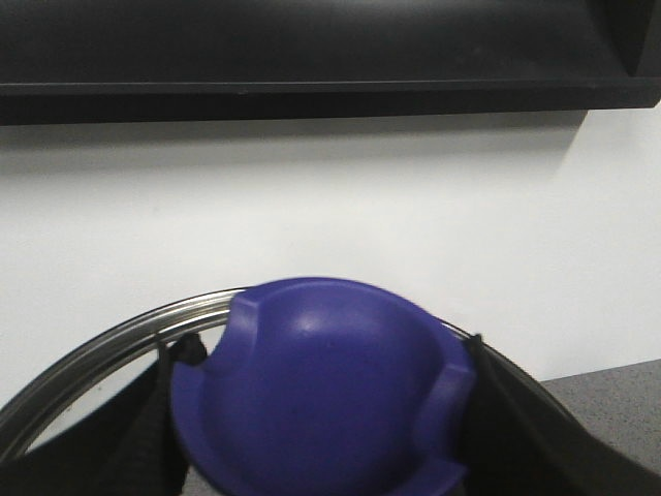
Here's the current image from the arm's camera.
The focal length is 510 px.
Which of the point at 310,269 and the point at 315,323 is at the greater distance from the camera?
the point at 310,269
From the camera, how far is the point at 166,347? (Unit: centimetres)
9.7 centimeters
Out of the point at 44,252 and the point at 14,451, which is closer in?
the point at 14,451
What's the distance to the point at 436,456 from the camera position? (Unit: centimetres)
9.3 centimeters
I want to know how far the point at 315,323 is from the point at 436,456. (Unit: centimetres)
3.7 centimeters
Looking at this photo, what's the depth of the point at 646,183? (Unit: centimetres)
49.2 centimeters
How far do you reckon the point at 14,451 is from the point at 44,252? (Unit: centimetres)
26.2 centimeters
